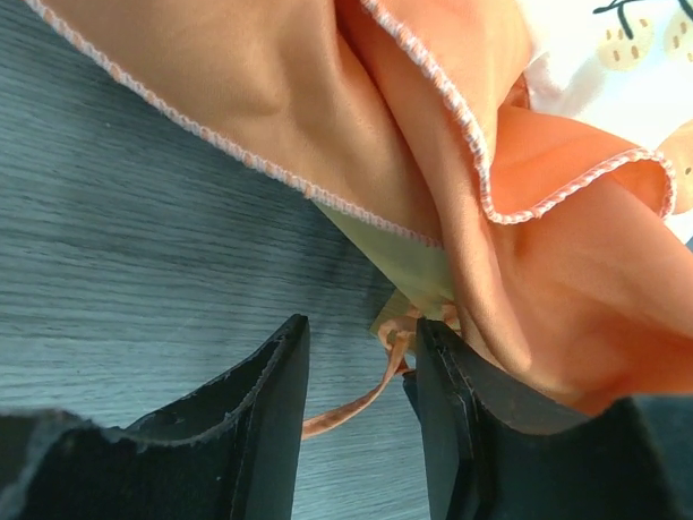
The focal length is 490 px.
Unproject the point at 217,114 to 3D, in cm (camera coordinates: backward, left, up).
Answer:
(-9.6, 2.5, 2.8)

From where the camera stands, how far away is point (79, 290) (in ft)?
0.517

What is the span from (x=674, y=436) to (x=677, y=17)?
10.4 cm

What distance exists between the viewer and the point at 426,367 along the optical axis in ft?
0.421

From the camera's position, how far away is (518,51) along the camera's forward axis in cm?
9.9

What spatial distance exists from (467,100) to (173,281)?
0.128 meters

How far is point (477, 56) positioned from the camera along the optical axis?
3.28 inches

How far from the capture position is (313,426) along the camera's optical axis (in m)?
0.223

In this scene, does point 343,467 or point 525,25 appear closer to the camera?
point 525,25

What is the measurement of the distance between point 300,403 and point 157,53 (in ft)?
0.269

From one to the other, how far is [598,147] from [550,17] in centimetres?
2.9

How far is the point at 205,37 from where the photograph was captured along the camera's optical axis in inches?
3.41

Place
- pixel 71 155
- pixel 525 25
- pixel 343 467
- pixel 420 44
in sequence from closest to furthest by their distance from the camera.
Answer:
pixel 420 44 → pixel 525 25 → pixel 71 155 → pixel 343 467

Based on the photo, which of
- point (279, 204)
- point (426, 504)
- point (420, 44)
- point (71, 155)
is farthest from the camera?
point (426, 504)

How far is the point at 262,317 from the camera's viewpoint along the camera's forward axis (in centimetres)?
20.0

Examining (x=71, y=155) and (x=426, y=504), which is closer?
(x=71, y=155)

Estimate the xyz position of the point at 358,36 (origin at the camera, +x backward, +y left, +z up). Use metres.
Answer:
(-0.090, -0.002, 0.041)

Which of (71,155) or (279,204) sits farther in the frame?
(279,204)

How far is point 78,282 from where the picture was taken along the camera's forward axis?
0.157m

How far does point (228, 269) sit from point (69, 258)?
52 millimetres

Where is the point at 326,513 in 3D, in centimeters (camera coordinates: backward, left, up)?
(-24.5, 1.0, -12.8)

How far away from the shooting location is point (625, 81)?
108 mm

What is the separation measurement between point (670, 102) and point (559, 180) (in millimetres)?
37
